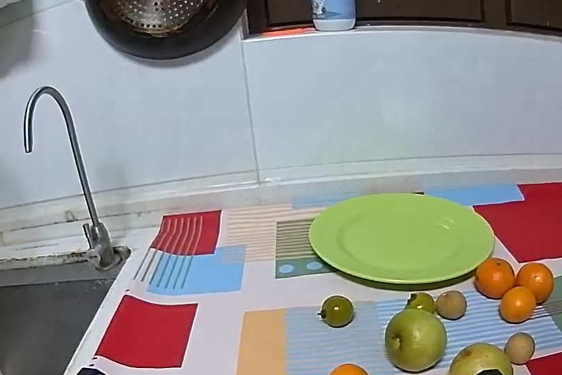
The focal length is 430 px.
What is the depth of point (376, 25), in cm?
55.1
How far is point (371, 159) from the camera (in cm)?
59.7
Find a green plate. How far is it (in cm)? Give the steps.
Location: (400, 237)
Opposite edges: (309, 239), (494, 239)
Apparent size = 494 - 309 = 185 px
Physical size ~ 21.6 cm
Depth = focal length * physical size / apparent size = 430 * 21.6 / 185 = 50.2 cm
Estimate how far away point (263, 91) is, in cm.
54.6
